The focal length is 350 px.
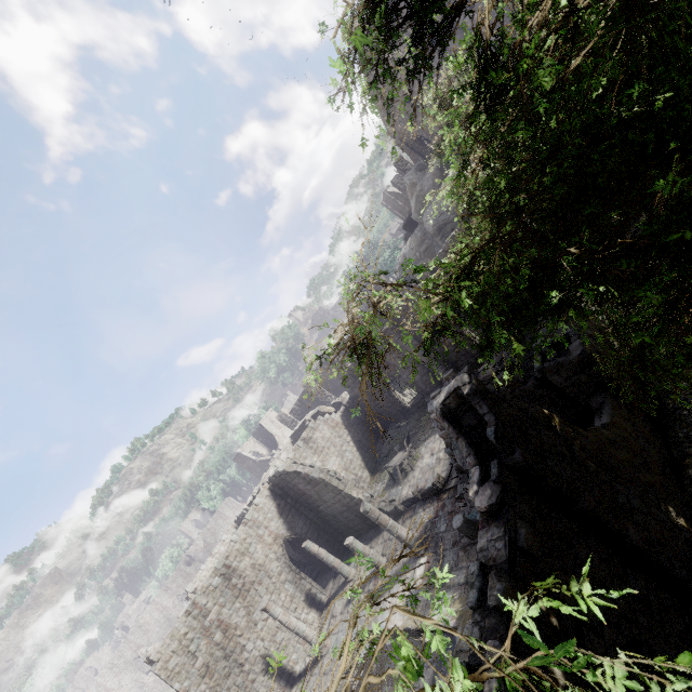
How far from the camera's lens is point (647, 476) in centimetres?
832

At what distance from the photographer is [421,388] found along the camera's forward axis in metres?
26.5

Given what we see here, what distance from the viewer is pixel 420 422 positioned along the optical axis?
25812 mm

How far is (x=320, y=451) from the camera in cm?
2712

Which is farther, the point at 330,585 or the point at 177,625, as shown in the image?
the point at 330,585

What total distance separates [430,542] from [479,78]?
659 inches

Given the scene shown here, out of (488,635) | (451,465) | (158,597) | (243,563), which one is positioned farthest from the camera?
(158,597)

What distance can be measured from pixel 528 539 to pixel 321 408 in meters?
28.3

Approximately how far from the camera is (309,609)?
20.5 m

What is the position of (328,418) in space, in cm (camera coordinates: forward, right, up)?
(2930, -151, -618)

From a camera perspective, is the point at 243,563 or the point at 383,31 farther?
the point at 243,563

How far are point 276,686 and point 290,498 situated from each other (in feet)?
29.9

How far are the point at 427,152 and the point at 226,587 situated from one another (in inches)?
1565

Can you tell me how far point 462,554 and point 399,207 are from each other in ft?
161

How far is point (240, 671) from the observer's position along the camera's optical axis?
17.5m

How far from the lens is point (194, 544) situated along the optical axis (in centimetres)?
6769

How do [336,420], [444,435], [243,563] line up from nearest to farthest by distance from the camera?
[444,435] → [243,563] → [336,420]

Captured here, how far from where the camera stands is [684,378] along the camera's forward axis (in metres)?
4.81

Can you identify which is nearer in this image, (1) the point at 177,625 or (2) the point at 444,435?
(2) the point at 444,435

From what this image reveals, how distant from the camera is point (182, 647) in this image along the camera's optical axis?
1680 cm

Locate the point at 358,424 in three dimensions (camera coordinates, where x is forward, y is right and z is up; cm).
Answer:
(3047, 109, -690)

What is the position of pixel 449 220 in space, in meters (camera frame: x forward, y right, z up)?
(27.20, 8.12, 9.90)

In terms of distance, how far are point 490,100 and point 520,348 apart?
2.01m
